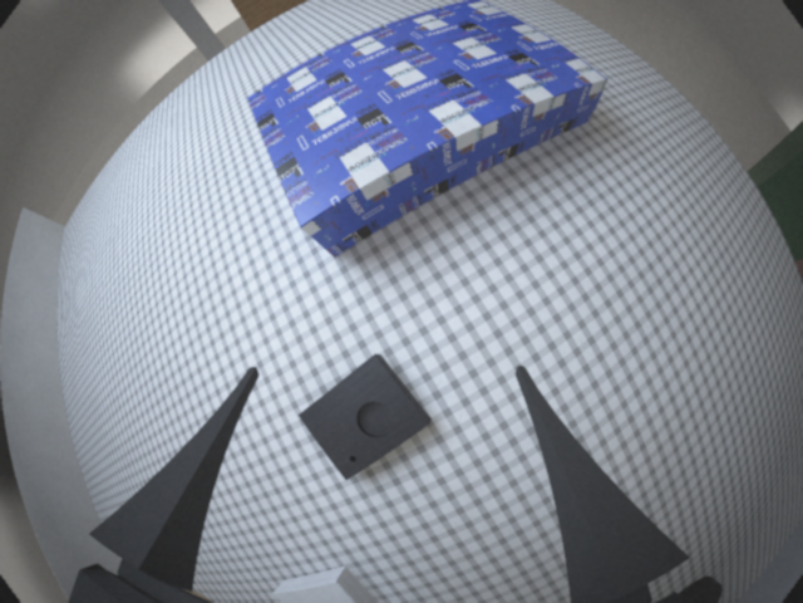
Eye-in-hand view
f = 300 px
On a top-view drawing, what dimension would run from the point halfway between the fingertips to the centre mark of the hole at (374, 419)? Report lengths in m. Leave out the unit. 0.035
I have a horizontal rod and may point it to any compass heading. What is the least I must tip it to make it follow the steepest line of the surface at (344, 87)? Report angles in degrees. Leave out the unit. 0
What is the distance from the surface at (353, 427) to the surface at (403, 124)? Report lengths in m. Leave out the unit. 0.187
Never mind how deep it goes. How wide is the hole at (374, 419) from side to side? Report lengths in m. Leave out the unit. 0.022
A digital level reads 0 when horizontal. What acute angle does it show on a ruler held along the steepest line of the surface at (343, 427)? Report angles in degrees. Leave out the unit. 0
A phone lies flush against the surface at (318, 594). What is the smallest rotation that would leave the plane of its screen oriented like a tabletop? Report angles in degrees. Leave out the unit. 0
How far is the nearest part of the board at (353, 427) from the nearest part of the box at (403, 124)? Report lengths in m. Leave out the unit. 0.076
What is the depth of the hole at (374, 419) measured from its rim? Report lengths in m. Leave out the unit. 0.005
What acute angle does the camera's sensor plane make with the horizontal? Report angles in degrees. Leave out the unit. 15
